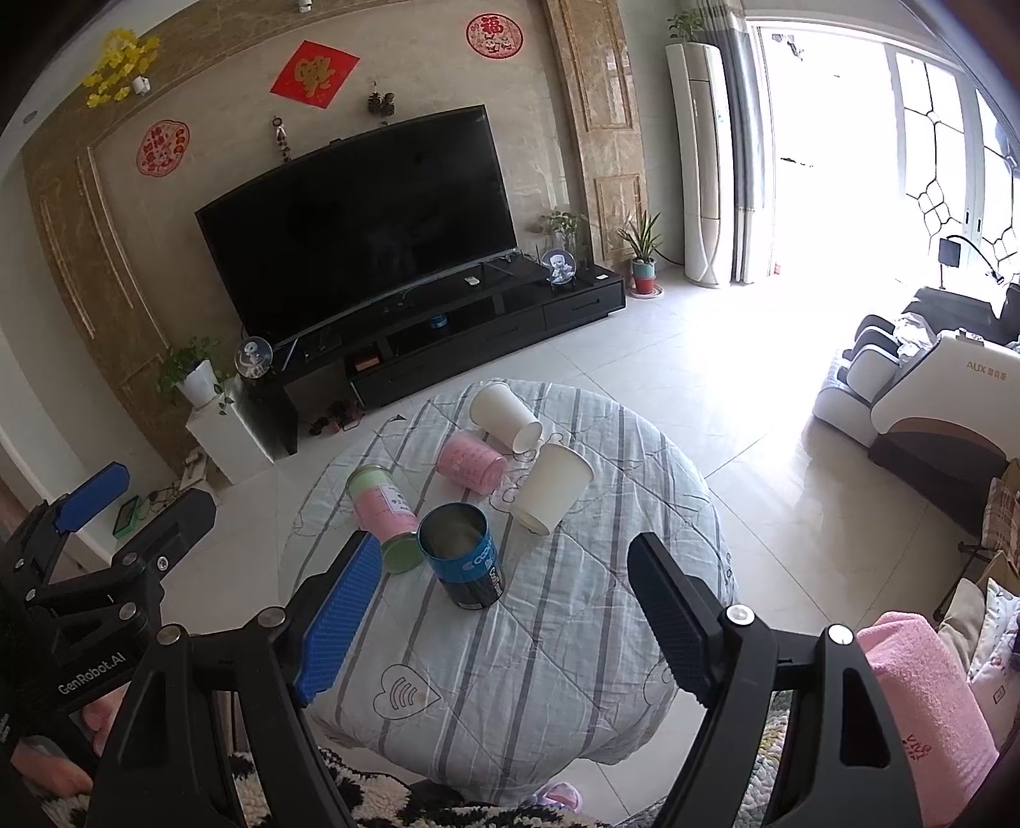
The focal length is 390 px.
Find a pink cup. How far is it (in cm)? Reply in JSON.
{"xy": [470, 460], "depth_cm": 48.5}
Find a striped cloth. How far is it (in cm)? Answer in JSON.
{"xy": [561, 637], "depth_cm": 35.5}
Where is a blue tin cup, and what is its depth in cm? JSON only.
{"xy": [463, 554], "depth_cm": 32.8}
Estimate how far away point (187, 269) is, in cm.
133.8
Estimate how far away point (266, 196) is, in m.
1.260
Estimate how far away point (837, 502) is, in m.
1.055
